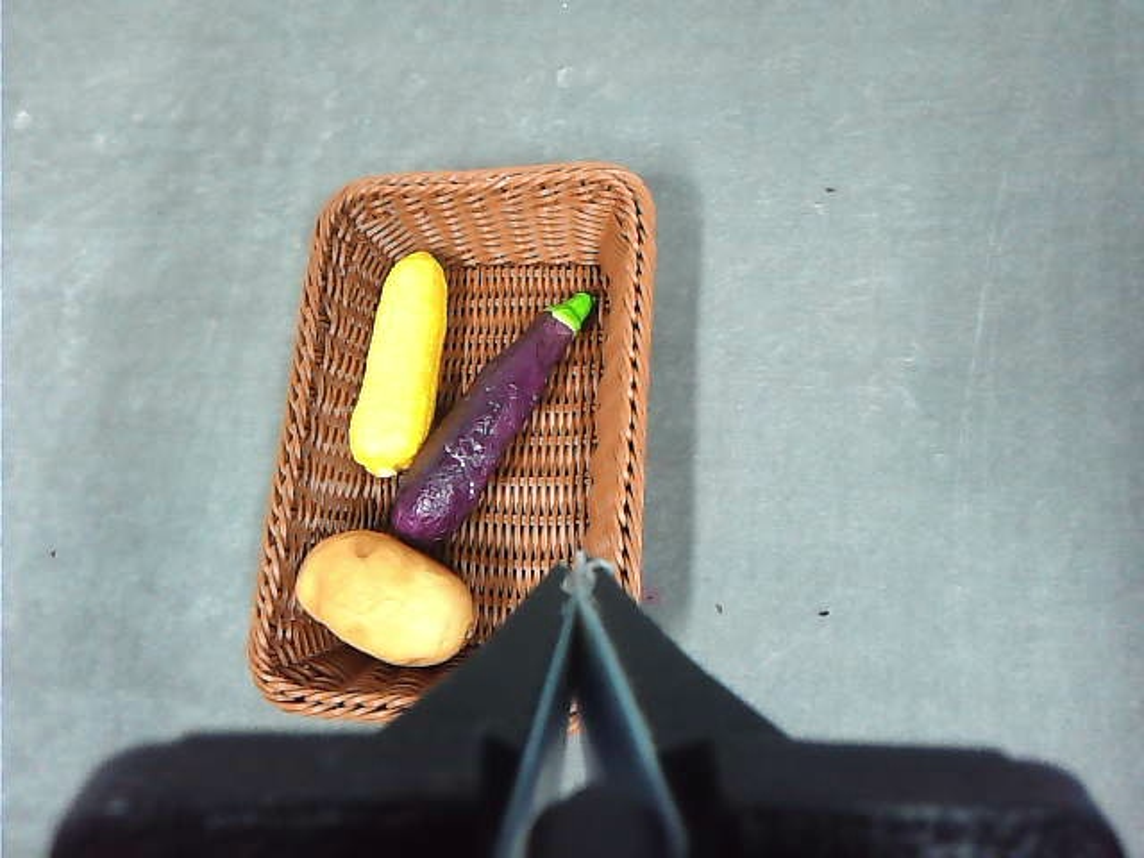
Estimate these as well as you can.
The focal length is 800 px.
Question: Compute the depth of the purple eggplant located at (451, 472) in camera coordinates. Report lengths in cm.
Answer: 41 centimeters

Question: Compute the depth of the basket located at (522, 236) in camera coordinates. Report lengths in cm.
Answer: 47 centimeters

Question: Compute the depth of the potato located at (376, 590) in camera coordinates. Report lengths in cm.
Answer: 39 centimeters

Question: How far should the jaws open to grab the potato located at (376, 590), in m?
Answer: 0.05 meters

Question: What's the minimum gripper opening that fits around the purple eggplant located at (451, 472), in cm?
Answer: 3 centimeters

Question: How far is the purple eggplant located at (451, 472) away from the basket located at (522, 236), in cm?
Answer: 15 centimeters

